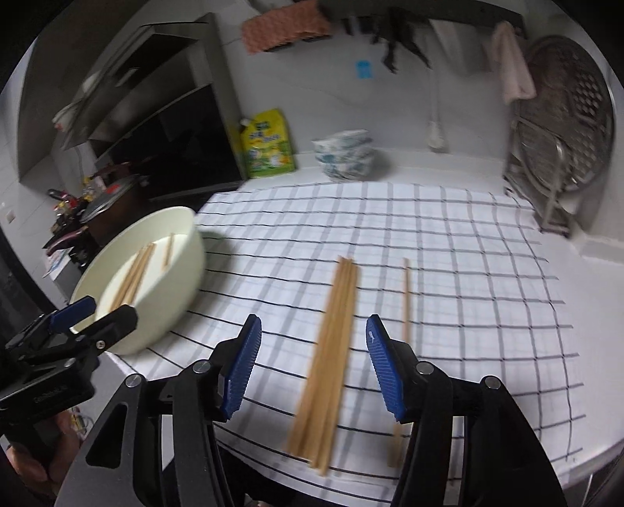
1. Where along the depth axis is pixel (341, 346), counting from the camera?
Around 22.2 cm.
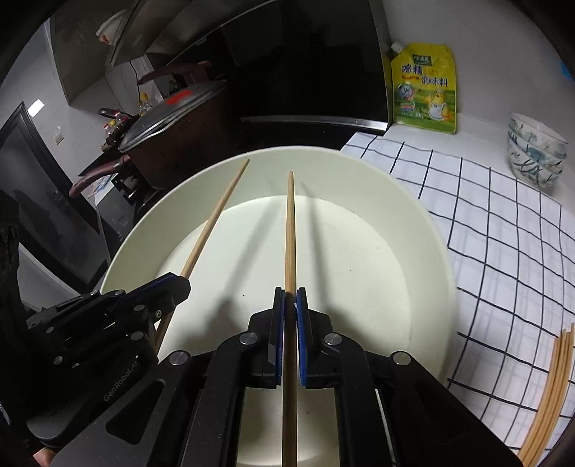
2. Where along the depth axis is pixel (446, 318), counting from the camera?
Around 8.0 cm.
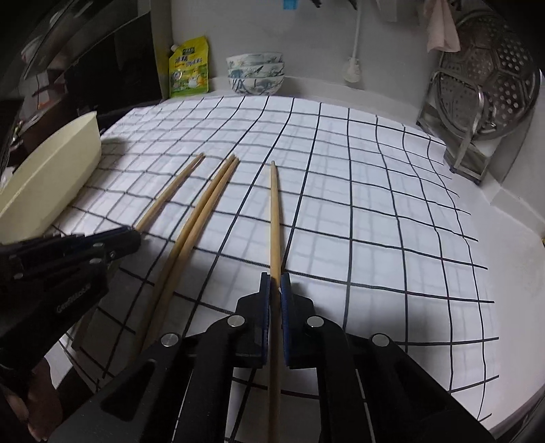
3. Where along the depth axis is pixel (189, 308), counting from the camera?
Around 12.0 cm.
